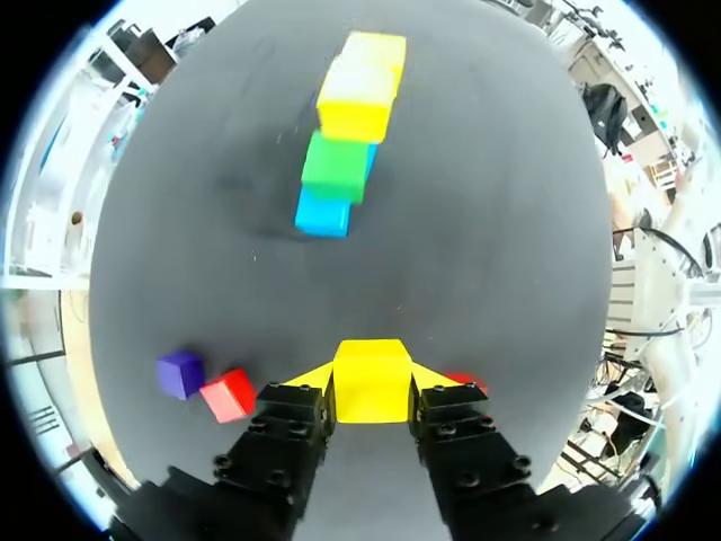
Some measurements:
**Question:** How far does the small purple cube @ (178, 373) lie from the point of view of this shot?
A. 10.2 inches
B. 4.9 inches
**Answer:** B

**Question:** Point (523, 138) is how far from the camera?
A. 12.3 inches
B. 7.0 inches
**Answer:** B

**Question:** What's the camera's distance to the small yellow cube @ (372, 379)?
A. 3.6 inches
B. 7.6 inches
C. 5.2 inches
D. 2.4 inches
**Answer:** A

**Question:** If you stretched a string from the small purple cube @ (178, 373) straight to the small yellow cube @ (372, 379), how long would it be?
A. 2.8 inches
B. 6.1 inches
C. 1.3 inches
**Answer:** B

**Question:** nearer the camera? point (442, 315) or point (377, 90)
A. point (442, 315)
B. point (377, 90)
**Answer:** B

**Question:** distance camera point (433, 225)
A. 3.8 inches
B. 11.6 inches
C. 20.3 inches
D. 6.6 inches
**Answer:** D

